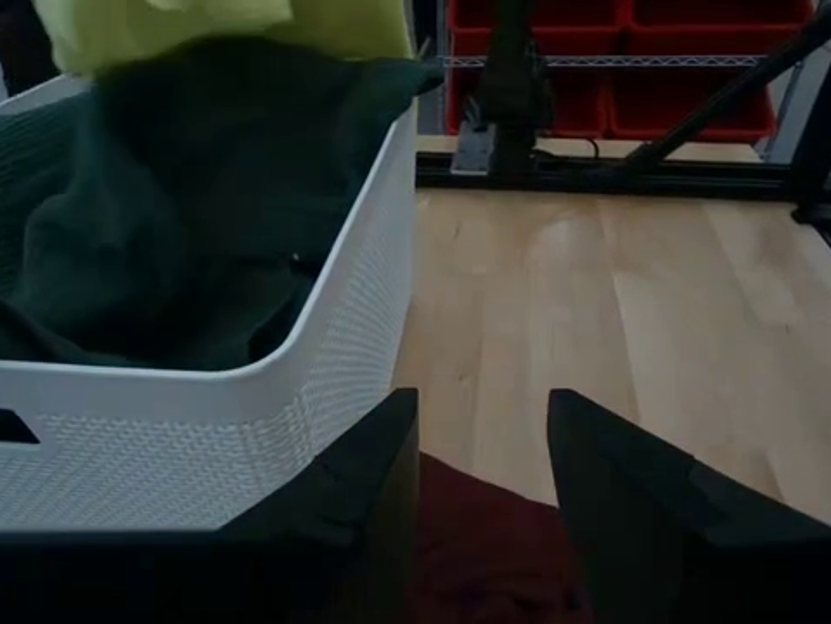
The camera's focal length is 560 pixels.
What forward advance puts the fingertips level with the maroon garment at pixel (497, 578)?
6.3 inches

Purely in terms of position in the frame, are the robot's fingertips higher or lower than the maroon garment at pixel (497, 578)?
Higher

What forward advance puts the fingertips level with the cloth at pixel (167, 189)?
9.6 inches

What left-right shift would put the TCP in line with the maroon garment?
Right 1.0 inches

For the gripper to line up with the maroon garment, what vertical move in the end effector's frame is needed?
Down 7.9 inches

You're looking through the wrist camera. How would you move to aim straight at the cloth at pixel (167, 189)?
Left 6.8 inches, then up 0.5 inches

